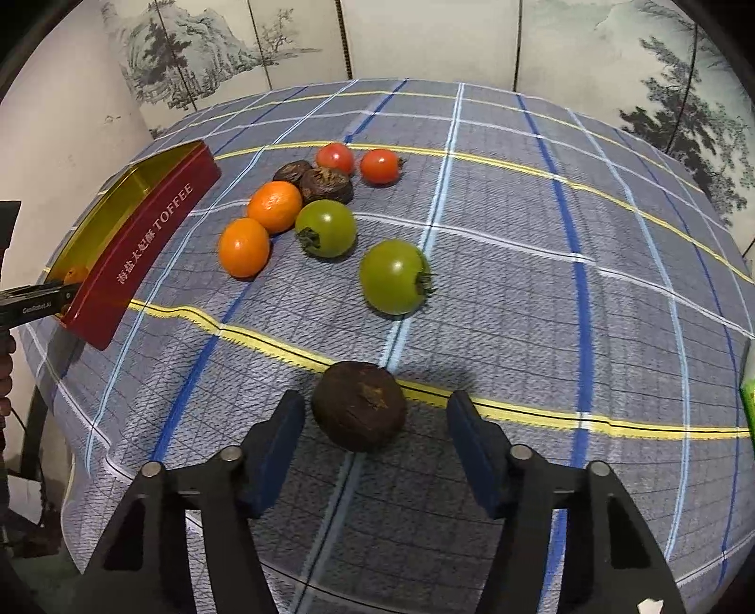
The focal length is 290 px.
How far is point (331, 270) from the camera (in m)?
0.174
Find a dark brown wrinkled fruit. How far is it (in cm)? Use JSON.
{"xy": [359, 406], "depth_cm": 10.4}
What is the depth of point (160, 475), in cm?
5.6
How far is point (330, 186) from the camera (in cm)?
18.9
